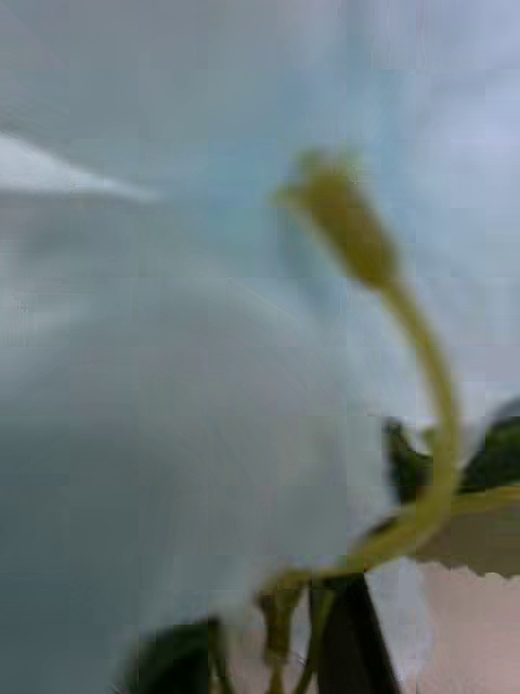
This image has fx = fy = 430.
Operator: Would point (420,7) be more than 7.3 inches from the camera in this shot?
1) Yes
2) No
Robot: 2
